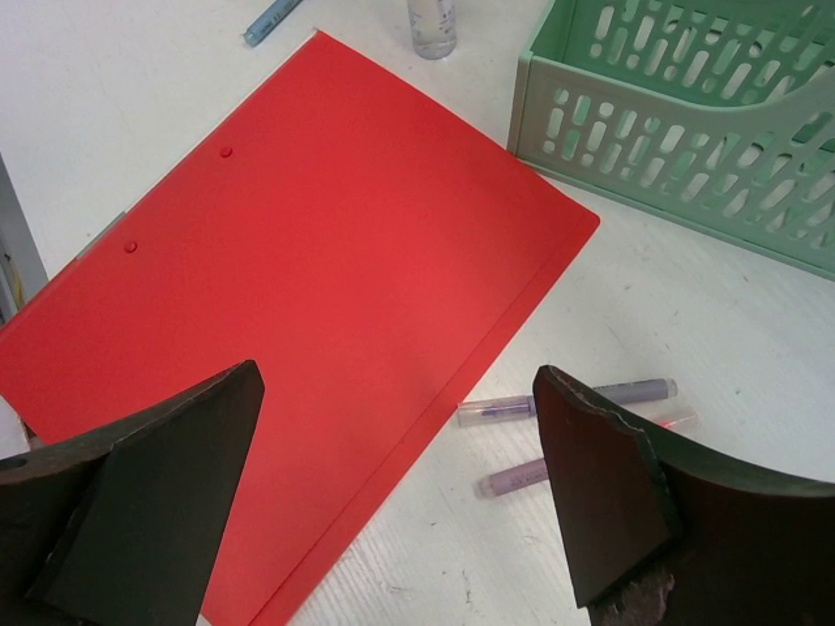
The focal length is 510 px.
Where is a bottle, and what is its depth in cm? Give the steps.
Position in the image: (439, 39)
Edge pixels: (411, 30), (454, 28)
Size in pixels = sqrt((454 - 411)^2 + (30 - 28)^2) = 43 px
Real size: about 3.0 cm
Depth = focal length * real size / size in pixels = 510 * 3.0 / 43 = 35.6 cm
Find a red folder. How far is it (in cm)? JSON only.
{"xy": [346, 240], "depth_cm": 31.8}
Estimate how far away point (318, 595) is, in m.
0.265
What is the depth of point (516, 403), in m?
0.283
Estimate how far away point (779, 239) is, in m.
0.285
